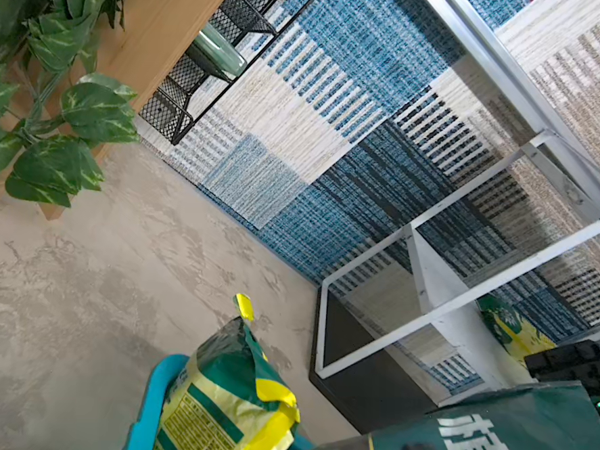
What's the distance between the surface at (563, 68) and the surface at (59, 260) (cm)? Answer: Best guess: 64.5 centimetres.
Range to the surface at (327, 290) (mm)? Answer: 799 millimetres, roughly.
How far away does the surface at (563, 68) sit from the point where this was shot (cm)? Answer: Close to 66.3 centimetres.
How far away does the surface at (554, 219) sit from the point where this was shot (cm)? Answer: 78.5 centimetres or so.
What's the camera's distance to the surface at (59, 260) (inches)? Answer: It's 15.6 inches away.
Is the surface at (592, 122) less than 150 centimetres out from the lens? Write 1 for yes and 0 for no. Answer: 1
